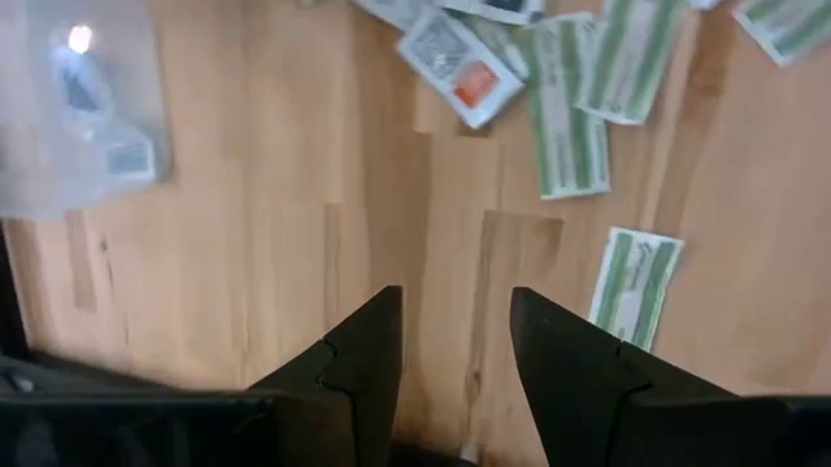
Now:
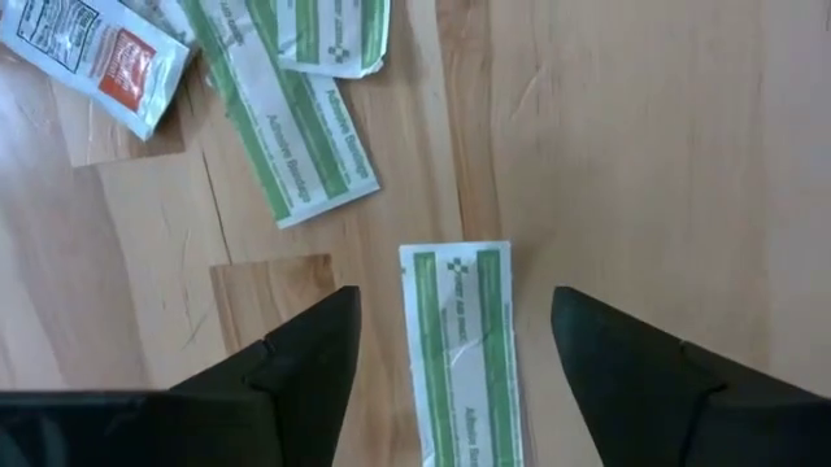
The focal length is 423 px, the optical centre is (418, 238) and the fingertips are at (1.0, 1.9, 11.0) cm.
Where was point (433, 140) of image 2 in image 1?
[653, 170]
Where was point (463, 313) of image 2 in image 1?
[638, 274]
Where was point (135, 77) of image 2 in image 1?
[479, 90]
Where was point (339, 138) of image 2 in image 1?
[595, 155]
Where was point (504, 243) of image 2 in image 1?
[680, 241]
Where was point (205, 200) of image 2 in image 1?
[495, 171]
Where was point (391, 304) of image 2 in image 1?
[593, 259]
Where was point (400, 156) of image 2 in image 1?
[629, 175]
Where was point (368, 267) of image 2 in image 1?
[586, 235]
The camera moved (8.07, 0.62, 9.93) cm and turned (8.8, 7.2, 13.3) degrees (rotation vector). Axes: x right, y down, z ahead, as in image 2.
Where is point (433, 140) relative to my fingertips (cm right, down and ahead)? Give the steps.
Same point in image 1: (653, 170)
Lens distortion: small
Corrected for the turn = (653, 170) rotated by (-8.8, -7.2, -13.3) degrees = (571, 195)
Parallax in x = 571 - 433 = 138 px
Pixels from centre = 571 - 418 = 153 px
Depth = (focal length * move right - pixels from centre * move ahead) / parallax = (423 * 8.07 - 153 * 9.93) / 138 = (3413.61 - 1519.29) / 138 = 1894.32 / 138 = 13.7 cm
Right of the camera = (x - centre x) * depth / focal length = (433 - 418) * 13.7 / 423 = 0.5 cm
Down from the camera = (y - centre y) * depth / focal length = (140 - 238) * 13.7 / 423 = -3.2 cm
Offset = (right, down, depth) - fingertips = (0.5, -3.2, 13.7) - (1.0, 1.9, 11.0) = (-0.5, -5.1, 2.7) cm
Would closing now pinch that exact spot? no
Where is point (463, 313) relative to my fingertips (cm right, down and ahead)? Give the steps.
Same point in image 1: (638, 274)
Lens distortion: small
Corrected for the turn = (638, 274) rotated by (-8.8, -7.2, -13.3) degrees = (587, 292)
Parallax in x = 587 - 463 = 124 px
Pixels from centre = 587 - 418 = 169 px
Depth = (focal length * move right - pixels from centre * move ahead) / parallax = (423 * 8.07 - 169 * 9.93) / 124 = (3413.61 - 1678.17) / 124 = 1735.44 / 124 = 14.0 cm
Right of the camera = (x - centre x) * depth / focal length = (463 - 418) * 14.0 / 423 = 1.5 cm
Down from the camera = (y - centre y) * depth / focal length = (313 - 238) * 14.0 / 423 = 2.5 cm
Offset = (right, down, depth) - fingertips = (1.5, 2.5, 14.0) - (1.0, 1.9, 11.0) = (0.5, 0.6, 3.0) cm
Would closing now pinch that exact spot? no
